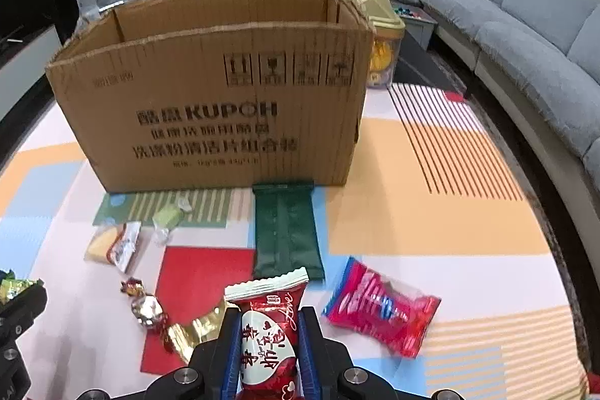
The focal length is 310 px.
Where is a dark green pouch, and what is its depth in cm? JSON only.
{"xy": [285, 220], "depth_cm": 24.7}
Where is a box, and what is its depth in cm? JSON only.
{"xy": [238, 85], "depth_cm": 18.8}
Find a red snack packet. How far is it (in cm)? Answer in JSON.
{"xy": [268, 303], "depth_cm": 11.7}
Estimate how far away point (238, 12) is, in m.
0.258
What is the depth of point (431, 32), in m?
1.240
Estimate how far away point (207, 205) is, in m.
0.272
